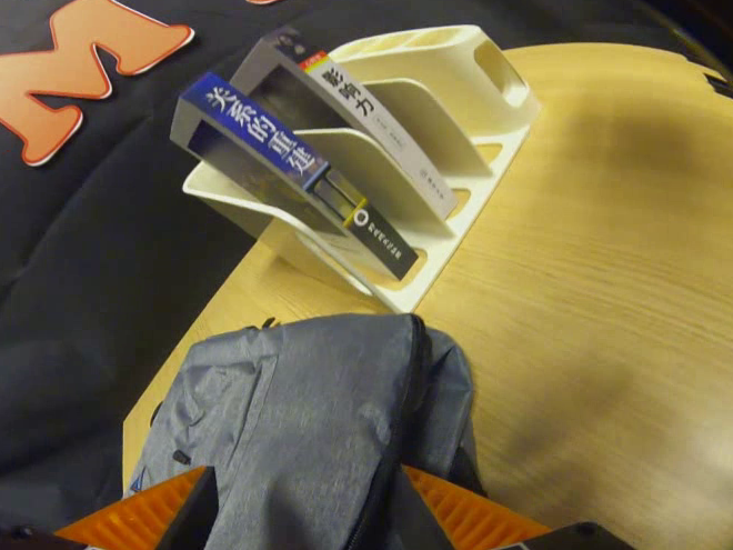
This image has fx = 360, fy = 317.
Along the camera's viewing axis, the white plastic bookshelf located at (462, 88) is 0.325 m out.
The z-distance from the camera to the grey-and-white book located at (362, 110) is 0.263 m.
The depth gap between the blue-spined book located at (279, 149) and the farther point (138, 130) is 0.208 m.
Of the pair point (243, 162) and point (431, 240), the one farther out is point (431, 240).
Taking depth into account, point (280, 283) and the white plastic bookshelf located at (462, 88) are 0.373 m apart.
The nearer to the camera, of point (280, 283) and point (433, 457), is point (433, 457).
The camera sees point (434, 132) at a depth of 0.313 m.
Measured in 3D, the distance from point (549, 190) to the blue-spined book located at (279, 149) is 0.224 m.
